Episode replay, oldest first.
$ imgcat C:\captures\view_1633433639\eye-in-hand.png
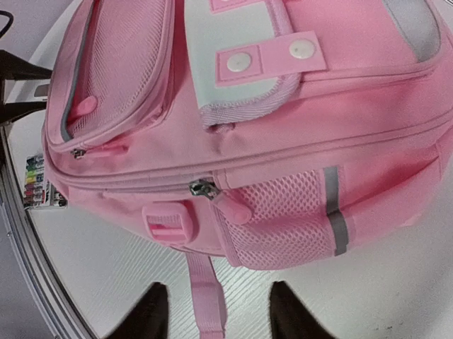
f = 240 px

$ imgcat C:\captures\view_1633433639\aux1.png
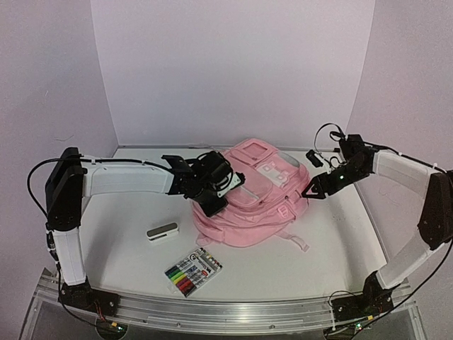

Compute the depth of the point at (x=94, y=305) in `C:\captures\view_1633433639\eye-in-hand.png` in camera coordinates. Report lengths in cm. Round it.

The point at (x=94, y=305) in `C:\captures\view_1633433639\eye-in-hand.png` sits 28 cm from the camera.

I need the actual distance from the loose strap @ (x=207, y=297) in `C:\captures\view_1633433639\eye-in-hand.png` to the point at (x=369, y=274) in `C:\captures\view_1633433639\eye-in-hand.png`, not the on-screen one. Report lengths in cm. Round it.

The distance separating the loose strap @ (x=207, y=297) in `C:\captures\view_1633433639\eye-in-hand.png` and the point at (x=369, y=274) in `C:\captures\view_1633433639\eye-in-hand.png` is roughly 16 cm.

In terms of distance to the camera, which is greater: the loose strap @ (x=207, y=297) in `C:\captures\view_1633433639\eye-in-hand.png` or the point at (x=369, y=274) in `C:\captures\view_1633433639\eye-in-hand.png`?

When the loose strap @ (x=207, y=297) in `C:\captures\view_1633433639\eye-in-hand.png` and the point at (x=369, y=274) in `C:\captures\view_1633433639\eye-in-hand.png` are compared by camera distance, the farther is the loose strap @ (x=207, y=297) in `C:\captures\view_1633433639\eye-in-hand.png`.

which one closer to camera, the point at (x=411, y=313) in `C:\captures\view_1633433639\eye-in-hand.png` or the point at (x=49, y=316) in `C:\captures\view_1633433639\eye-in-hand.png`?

When the point at (x=411, y=313) in `C:\captures\view_1633433639\eye-in-hand.png` and the point at (x=49, y=316) in `C:\captures\view_1633433639\eye-in-hand.png` are compared by distance to the camera, the closer is the point at (x=411, y=313) in `C:\captures\view_1633433639\eye-in-hand.png`.

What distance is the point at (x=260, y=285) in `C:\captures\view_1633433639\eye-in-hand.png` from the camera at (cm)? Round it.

The point at (x=260, y=285) in `C:\captures\view_1633433639\eye-in-hand.png` sits 22 cm from the camera.

